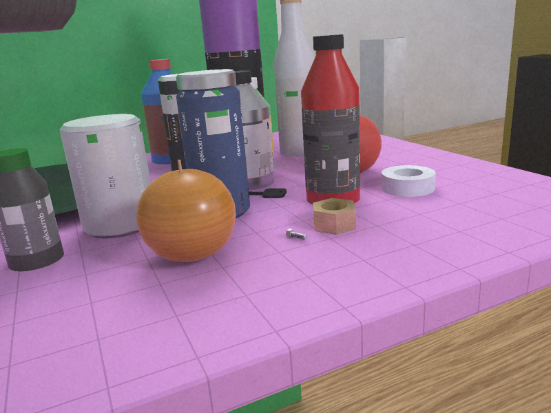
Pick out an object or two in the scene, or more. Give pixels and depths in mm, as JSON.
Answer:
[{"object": "key", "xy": [271, 193], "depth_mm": 549}, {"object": "nut", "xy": [335, 218], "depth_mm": 428}, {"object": "bolt", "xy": [295, 235], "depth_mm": 428}, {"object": "bottle", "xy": [291, 77], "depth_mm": 675}]

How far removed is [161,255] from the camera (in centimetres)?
38.3

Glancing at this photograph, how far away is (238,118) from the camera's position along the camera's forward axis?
0.46 metres

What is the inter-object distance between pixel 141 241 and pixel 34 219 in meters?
0.09

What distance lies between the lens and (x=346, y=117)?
472mm

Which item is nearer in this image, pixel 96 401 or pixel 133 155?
pixel 96 401

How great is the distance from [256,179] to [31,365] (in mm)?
339

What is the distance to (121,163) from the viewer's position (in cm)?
44.2

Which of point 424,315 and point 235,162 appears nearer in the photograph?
point 424,315

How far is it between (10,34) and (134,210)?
2.129ft

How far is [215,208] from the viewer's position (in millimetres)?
372

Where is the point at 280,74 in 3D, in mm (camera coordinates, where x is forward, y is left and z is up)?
(681, -7, 189)

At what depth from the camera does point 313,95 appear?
468 millimetres

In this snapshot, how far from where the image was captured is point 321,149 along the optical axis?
482 mm

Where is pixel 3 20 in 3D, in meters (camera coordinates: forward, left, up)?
(0.208, 0.119, 0.082)

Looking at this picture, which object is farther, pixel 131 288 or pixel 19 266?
pixel 19 266

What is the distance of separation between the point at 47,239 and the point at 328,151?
0.27 metres

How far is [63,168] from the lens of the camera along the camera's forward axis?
0.70 m
